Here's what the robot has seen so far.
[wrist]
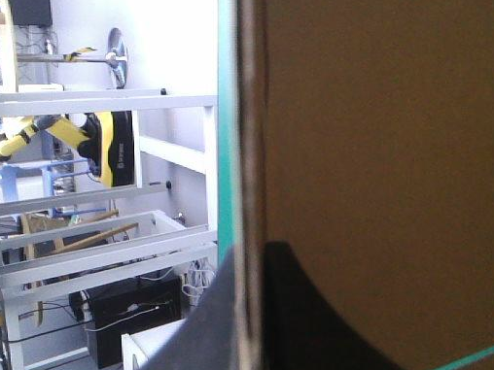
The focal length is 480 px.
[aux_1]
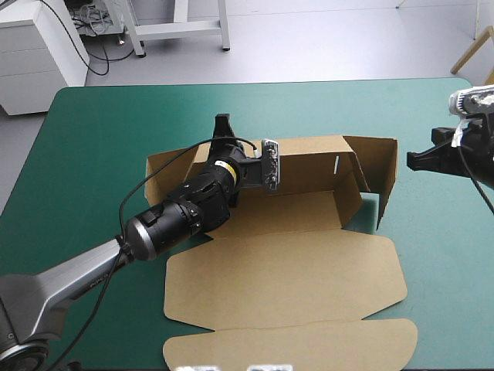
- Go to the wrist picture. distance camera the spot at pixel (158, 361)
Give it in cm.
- 7.3 centimeters from the camera.
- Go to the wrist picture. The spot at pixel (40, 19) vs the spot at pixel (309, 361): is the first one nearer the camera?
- Nope.
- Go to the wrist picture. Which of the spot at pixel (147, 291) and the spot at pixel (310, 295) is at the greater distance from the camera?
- The spot at pixel (147, 291) lies farther out.
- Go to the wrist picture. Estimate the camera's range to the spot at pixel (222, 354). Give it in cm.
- The camera is 7.4 centimeters from the spot at pixel (222, 354).
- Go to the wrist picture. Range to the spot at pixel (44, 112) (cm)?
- 153.1 centimeters, roughly.
